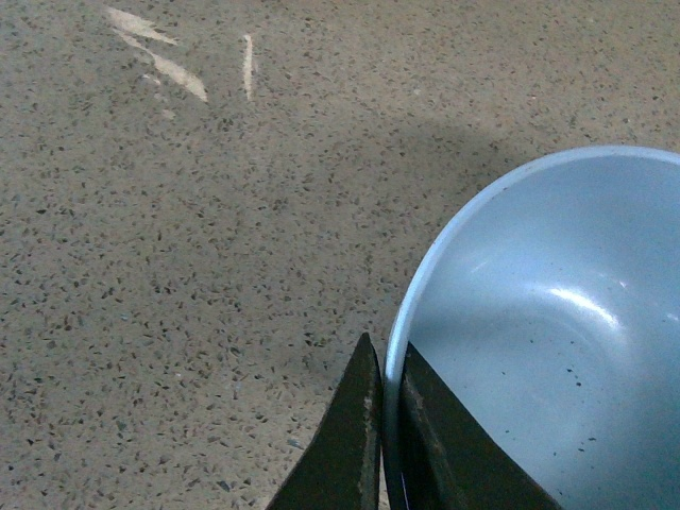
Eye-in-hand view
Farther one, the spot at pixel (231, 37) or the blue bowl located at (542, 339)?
the spot at pixel (231, 37)

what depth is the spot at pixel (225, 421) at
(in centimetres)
roughly 15.3cm

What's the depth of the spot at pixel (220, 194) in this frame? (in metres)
roughly 0.177m

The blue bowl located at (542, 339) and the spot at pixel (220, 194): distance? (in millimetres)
roughly 133mm

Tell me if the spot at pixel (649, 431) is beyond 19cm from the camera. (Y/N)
N

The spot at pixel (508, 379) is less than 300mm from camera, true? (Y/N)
Y

